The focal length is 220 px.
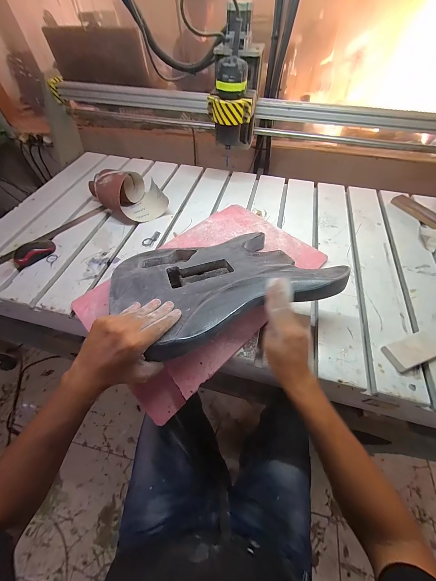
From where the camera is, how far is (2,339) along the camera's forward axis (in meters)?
1.215

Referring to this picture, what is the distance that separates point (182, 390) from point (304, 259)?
1.388 feet

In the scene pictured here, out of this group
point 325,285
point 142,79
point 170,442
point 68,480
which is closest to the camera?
point 325,285

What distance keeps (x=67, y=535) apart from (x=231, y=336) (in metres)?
1.092

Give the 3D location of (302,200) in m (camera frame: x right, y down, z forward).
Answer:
(0.280, -0.298, 0.741)

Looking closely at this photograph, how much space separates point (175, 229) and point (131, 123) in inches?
30.14

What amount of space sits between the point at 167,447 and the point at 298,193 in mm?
851

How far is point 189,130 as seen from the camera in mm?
1013

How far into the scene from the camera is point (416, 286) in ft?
1.753

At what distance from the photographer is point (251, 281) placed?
411mm

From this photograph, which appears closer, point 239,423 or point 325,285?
point 325,285

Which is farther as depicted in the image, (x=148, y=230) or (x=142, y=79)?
(x=142, y=79)

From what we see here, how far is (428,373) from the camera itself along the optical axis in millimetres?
426

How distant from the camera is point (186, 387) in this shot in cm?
40.1

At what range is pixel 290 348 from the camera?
35.8 cm

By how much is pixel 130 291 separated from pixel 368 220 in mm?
702

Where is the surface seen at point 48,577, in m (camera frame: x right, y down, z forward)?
(-0.593, 1.006, 0.786)

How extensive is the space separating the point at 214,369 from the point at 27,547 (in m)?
1.127

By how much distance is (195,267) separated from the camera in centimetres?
47.2

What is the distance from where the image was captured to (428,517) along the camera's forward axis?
866 mm

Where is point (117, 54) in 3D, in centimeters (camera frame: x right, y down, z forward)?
(-43.3, -101.3, 96.2)

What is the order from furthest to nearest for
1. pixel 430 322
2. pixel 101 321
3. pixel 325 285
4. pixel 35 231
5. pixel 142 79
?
pixel 142 79
pixel 35 231
pixel 430 322
pixel 325 285
pixel 101 321

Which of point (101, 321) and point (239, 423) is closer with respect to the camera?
point (101, 321)
